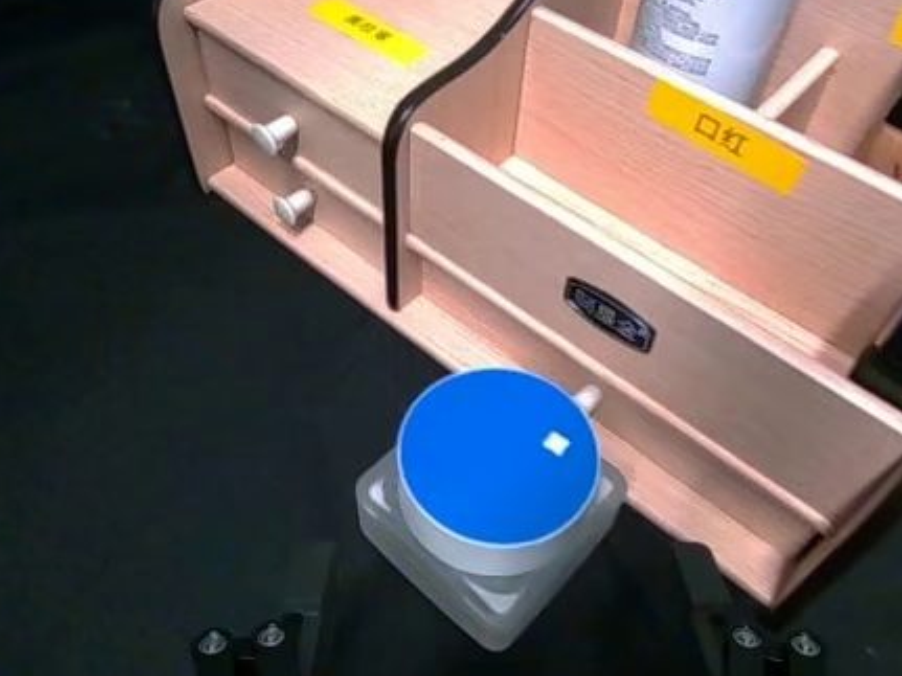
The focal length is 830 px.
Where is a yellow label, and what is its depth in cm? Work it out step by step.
Pixel: (725, 137)
Endpoints: (649, 93), (797, 179)
Apparent size = √((797 - 649)² + (179 - 93)²) = 171 px
Actual size ≈ 5.0 cm
Distance from the camera = focal length · actual size / apparent size = 830 · 5.0 / 171 = 24.3 cm
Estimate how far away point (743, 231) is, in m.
0.254
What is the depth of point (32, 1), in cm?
43.5
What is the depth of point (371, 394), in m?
0.290
